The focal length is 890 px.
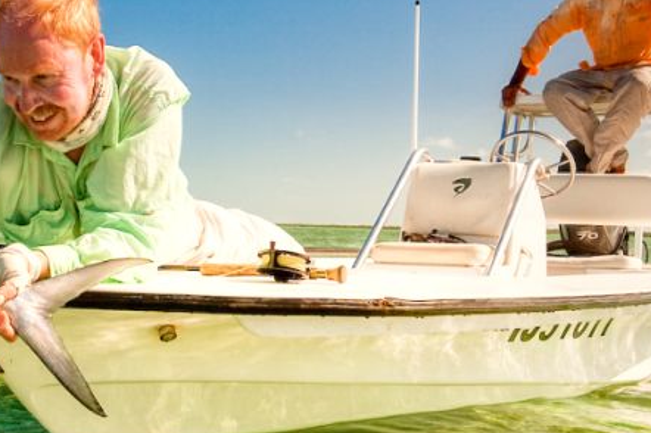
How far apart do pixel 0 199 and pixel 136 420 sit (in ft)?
3.40

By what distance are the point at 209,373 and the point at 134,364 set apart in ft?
1.10

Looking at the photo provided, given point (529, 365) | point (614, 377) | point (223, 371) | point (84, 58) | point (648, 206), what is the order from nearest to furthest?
1. point (84, 58)
2. point (223, 371)
3. point (529, 365)
4. point (614, 377)
5. point (648, 206)

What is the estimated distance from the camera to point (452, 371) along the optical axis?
432 cm

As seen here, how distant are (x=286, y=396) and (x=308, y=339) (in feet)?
1.13

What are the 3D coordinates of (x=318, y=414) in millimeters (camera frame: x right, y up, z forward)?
(-37, -869, 3952)

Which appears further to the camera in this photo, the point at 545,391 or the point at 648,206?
the point at 648,206

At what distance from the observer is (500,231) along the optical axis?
19.0 feet

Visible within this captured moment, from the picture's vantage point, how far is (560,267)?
713cm

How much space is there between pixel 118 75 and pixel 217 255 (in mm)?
1210

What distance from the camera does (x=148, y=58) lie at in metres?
3.21

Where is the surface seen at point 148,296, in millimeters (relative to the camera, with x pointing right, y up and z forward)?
(-608, -276, 3003)

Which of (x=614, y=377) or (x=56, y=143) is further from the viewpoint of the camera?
(x=614, y=377)

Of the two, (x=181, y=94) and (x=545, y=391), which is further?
(x=545, y=391)

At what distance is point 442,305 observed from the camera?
3857 mm

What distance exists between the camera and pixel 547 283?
504 centimetres

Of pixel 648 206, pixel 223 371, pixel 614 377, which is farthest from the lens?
pixel 648 206

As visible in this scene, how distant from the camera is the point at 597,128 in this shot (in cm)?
754

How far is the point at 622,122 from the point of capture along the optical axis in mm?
7379

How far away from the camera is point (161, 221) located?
3077mm

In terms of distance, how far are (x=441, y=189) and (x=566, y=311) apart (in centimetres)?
158

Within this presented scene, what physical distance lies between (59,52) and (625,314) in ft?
12.9

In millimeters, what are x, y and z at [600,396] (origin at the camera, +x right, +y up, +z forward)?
(1649, -1104, 5778)
